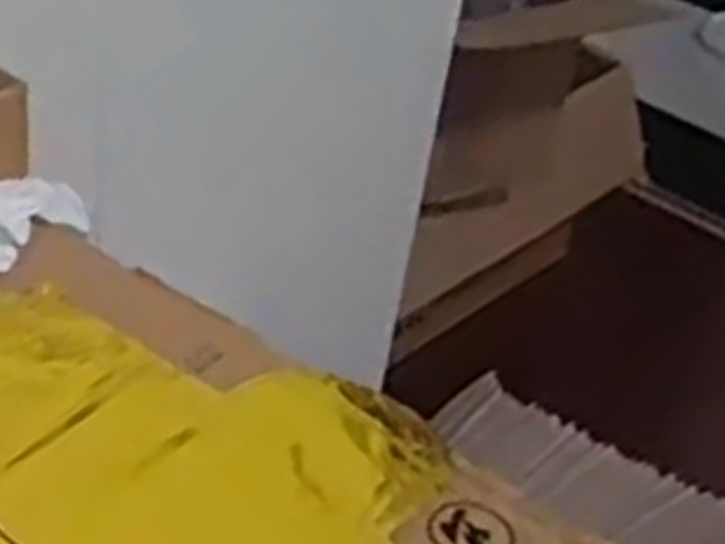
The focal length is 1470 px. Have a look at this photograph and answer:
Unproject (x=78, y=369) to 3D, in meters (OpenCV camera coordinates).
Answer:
(-0.136, 0.046, 0.694)

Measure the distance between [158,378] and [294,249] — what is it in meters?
1.042

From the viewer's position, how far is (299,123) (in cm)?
162.8

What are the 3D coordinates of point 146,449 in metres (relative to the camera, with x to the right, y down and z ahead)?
(-0.099, 0.081, 0.667)

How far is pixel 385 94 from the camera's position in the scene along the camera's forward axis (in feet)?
5.150

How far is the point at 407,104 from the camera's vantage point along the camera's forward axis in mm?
1572

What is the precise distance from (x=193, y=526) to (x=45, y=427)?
0.085 m

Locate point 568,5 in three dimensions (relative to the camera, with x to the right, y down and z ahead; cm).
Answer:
(24.4, -32.1, 186.2)

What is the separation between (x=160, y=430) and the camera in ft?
2.208

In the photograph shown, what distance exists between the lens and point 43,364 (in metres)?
0.691

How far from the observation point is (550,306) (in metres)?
2.109

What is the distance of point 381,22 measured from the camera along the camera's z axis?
1503mm

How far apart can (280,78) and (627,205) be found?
2.321ft

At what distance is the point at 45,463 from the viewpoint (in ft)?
2.165

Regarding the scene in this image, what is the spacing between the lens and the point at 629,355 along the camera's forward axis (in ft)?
7.062
